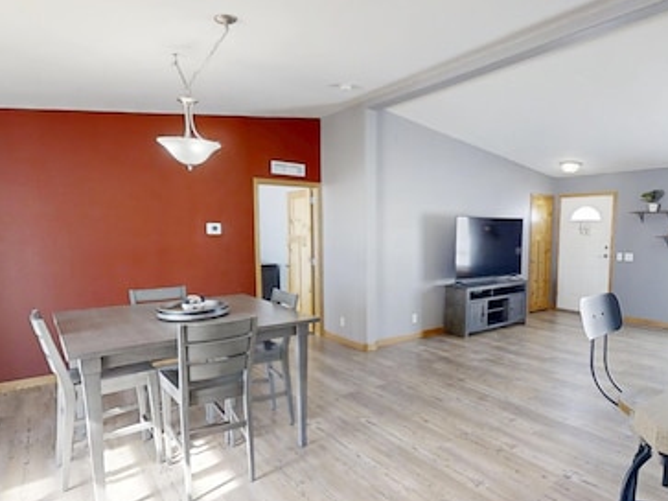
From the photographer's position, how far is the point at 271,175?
525 centimetres

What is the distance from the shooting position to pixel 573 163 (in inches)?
233

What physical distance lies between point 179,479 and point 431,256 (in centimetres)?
383

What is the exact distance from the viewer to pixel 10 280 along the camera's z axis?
4262 mm

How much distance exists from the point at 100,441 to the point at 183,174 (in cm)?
289

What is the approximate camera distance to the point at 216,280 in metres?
5.02

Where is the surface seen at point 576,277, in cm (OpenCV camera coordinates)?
(396, 43, 701)

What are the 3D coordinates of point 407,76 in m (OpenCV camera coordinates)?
(0.67, -1.51, 4.04)

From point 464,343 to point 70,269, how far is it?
160 inches

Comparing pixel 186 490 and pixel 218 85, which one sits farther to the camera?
pixel 218 85

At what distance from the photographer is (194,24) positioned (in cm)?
284

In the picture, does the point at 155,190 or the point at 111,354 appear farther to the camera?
the point at 155,190

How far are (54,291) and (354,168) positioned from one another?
301 cm

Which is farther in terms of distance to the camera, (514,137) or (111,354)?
(514,137)

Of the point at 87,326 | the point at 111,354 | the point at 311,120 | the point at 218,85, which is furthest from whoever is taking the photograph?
the point at 311,120

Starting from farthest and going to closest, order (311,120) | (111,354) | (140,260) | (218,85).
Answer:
(311,120) → (140,260) → (218,85) → (111,354)

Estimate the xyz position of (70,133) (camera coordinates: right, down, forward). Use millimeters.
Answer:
(-2212, -993, 4402)

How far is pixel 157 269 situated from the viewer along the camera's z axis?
15.6ft

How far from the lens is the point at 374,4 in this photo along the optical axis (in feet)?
8.75

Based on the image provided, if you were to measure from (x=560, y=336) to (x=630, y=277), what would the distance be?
1.76 meters

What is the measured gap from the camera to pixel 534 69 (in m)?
3.66

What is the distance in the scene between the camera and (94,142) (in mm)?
4482

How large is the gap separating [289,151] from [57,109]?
82.5 inches
